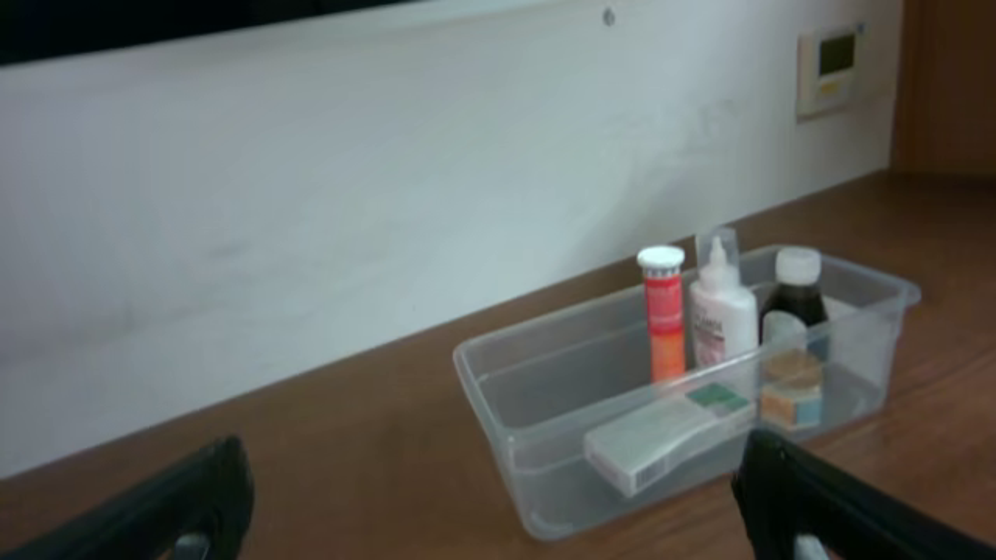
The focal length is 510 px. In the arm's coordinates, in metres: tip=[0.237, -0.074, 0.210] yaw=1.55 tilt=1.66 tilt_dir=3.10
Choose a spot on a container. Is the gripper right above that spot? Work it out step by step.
Container: pixel (554, 372)
Going straight down, the gripper lands: below the image
Offset right in the image: about 0.017 m
Offset up in the image: about 0.300 m
Image right, in the arm's axes = (cos(yaw), sin(yaw)) = (cos(1.55), sin(1.55)) = (0.021, 1.000)
Image up, in the arm's axes = (-sin(yaw), cos(yaw)) = (-1.000, 0.021)
Move = offset right * image right + offset up * image up = 0.017 * (0.021, 1.000) + 0.300 * (-1.000, 0.021) = (-0.300, 0.023) m
Goal = tip + move = (0.237, -0.074) + (-0.300, 0.023) = (-0.063, -0.051) m
Length of the move = sqrt((-0.300)^2 + 0.023^2) = 0.301 m
Lined up (within 0.02 m)? 0.301 >= 0.02, so no
